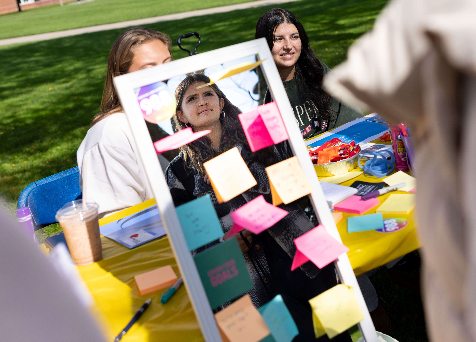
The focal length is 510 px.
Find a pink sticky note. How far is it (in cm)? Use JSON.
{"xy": [317, 248], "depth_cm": 87.1}
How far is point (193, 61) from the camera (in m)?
0.823
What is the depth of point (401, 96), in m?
0.467
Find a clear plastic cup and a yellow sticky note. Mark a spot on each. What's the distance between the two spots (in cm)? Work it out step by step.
Clear plastic cup: pixel (81, 231), depth ≈ 102.4 cm
Yellow sticky note: pixel (229, 175), depth ≈ 82.8 cm
Offset across the image ≈ 32.1 cm
Depth offset = 102.4 − 82.8 = 19.6 cm
Total distance = √(offset across the image² + depth offset²) = √(32.1² + 19.6²) = 37.6 cm
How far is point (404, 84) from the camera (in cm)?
46.2
